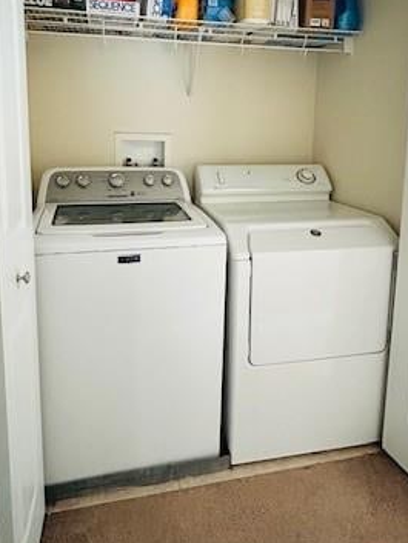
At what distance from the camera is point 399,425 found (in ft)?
6.25

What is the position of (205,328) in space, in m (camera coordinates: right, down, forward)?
(0.00, 0.20, 1.68)

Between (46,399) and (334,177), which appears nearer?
(46,399)

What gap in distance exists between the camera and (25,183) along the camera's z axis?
4.04 ft

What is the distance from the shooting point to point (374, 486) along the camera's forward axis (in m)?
1.87

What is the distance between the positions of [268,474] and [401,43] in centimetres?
183

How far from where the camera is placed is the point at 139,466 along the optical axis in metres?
1.80

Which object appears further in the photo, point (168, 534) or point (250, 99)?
point (250, 99)

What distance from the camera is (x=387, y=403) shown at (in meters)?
1.96

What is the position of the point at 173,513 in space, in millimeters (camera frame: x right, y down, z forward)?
(-114, 834, 1726)

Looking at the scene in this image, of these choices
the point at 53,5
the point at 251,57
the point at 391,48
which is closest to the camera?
the point at 53,5

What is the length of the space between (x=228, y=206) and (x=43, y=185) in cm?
85

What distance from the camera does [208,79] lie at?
2.08 meters

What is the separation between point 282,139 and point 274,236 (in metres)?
0.86

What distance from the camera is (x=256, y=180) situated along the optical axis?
6.97 ft

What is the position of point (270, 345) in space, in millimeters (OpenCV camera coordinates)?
(252, 264, 1749)

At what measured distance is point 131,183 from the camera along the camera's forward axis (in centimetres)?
198

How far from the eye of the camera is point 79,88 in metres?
1.93

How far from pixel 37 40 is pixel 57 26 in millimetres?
232

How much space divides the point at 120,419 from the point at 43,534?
42cm

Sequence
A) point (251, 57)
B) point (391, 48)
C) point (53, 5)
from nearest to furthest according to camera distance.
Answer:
point (53, 5) → point (391, 48) → point (251, 57)

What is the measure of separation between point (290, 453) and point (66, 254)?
1238 millimetres

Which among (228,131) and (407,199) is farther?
(228,131)
